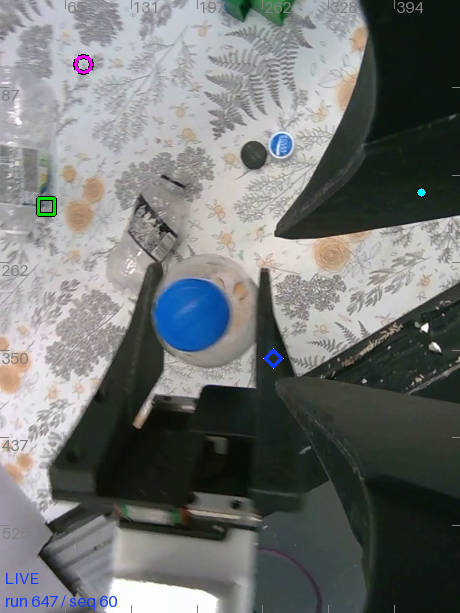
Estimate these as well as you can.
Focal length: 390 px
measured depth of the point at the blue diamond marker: 7.6 inches
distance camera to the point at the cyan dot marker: 3.4 inches
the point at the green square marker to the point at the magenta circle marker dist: 7.1 inches
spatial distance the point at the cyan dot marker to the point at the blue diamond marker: 4.7 inches
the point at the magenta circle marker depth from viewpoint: 18.3 inches
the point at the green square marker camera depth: 20.3 inches
